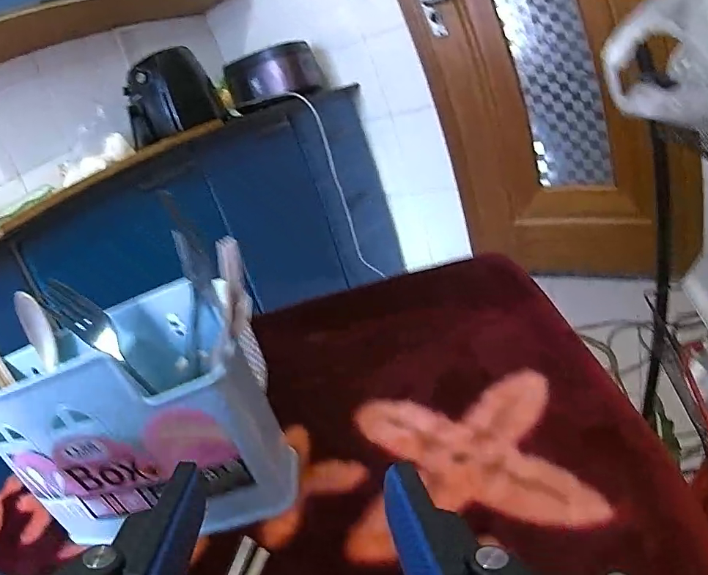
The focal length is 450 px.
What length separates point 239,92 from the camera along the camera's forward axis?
1395 millimetres

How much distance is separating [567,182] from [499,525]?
1.37 metres

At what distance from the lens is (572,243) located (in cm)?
138.8

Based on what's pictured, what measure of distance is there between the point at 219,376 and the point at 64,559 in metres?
0.21

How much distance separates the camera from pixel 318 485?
0.26 meters

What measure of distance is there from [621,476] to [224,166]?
3.379 ft

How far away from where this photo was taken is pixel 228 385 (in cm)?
21.9

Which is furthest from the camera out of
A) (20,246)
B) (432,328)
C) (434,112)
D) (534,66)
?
(434,112)

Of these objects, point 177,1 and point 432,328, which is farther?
point 177,1

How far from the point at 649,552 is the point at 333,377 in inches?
10.67

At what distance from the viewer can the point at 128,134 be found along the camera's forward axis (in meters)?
1.06

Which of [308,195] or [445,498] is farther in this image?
[308,195]

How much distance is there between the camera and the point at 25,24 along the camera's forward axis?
79.2 centimetres

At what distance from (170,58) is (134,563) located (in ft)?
4.35

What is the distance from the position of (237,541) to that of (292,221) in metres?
1.07

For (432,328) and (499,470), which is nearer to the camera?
(499,470)

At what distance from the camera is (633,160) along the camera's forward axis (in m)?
1.17

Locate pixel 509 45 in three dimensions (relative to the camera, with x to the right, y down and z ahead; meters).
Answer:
(0.492, -0.752, 1.180)

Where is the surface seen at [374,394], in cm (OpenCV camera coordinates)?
(1.6, 7.9, 32.8)

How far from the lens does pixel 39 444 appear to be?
207mm

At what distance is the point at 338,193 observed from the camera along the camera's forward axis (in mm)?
1428

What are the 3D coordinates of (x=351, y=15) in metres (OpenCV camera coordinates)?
(0.024, -0.956, 1.362)

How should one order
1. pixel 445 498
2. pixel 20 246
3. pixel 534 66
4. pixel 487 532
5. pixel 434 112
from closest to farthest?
pixel 487 532 → pixel 445 498 → pixel 20 246 → pixel 534 66 → pixel 434 112
